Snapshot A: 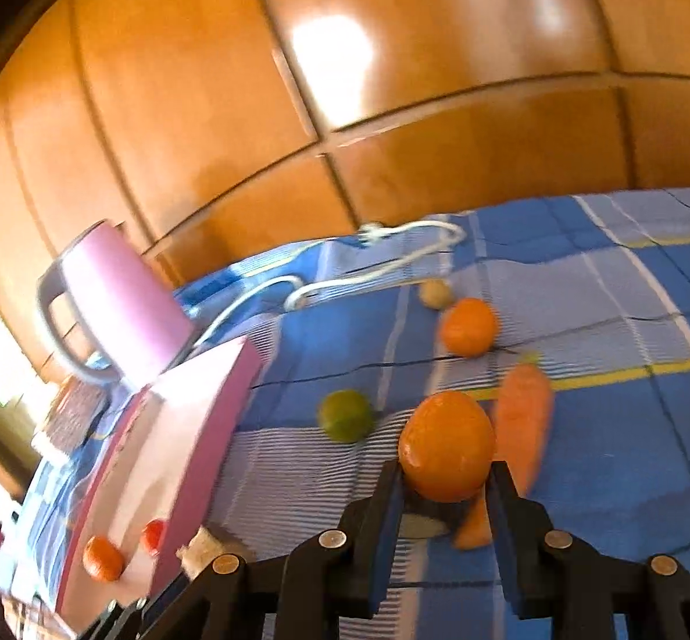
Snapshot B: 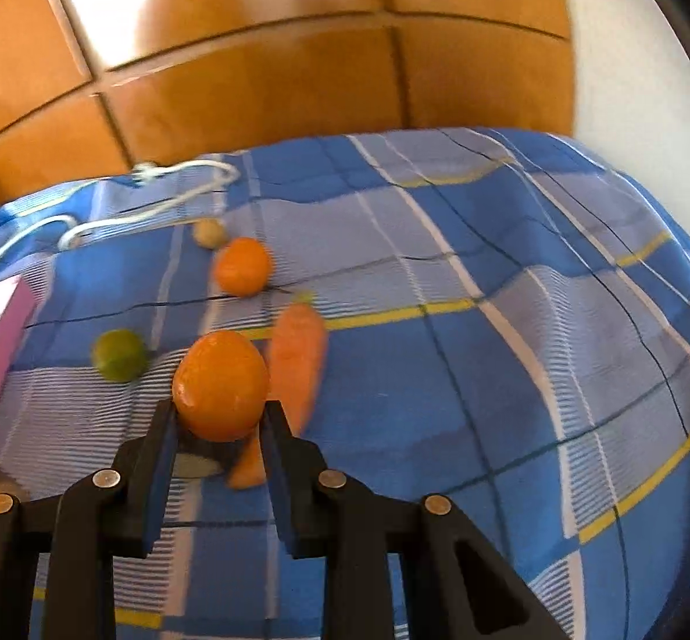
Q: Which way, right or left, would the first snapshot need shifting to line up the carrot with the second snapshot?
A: left
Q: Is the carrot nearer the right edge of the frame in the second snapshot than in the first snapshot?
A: no
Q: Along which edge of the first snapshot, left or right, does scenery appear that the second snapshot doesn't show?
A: left
